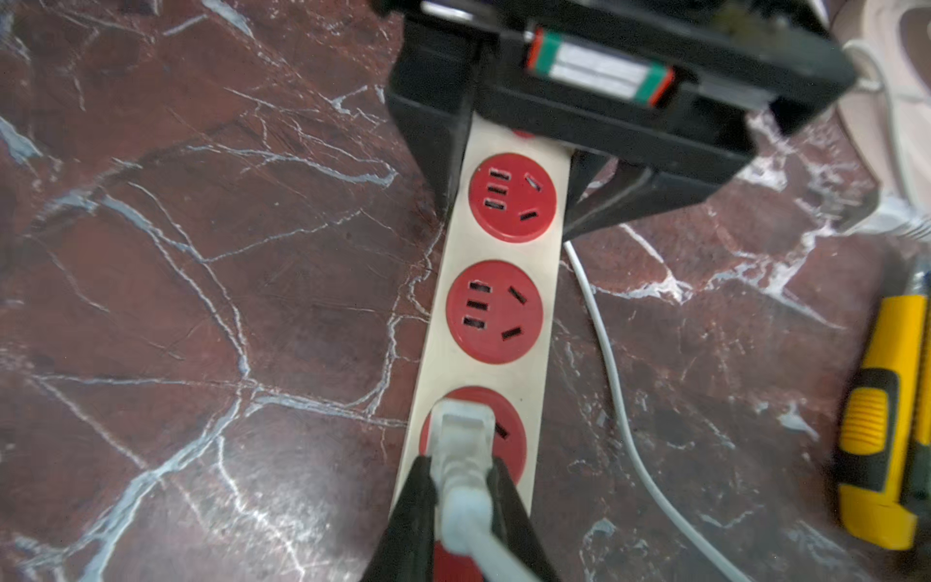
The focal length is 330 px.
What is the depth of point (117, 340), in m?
0.129
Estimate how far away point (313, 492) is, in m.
0.130
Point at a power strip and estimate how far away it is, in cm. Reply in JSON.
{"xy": [492, 231], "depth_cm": 12.9}
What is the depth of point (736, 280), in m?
0.186
